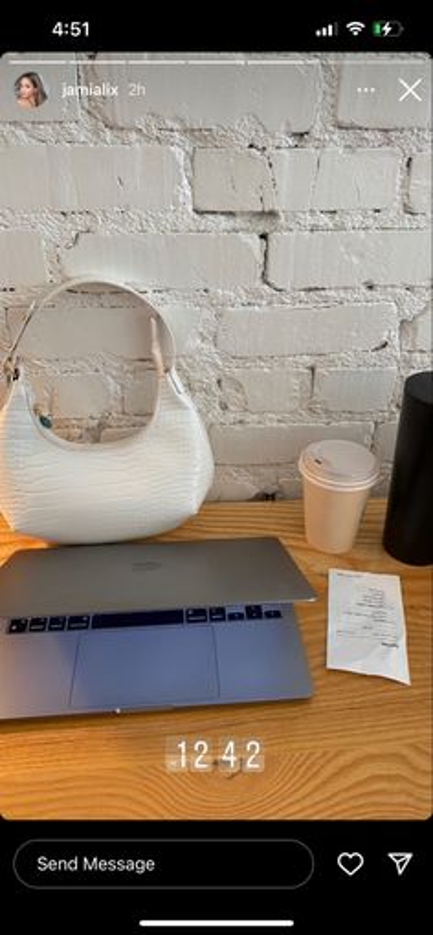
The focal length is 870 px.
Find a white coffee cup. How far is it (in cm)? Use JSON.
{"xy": [336, 492], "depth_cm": 89.3}
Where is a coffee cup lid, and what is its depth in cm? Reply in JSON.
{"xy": [338, 464], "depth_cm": 90.3}
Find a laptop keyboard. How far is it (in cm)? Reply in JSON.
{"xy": [145, 618], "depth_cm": 82.9}
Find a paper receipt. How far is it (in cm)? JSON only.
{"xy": [367, 624], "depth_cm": 84.7}
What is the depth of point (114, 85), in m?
0.784
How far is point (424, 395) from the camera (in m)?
0.839
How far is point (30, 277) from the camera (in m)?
0.874
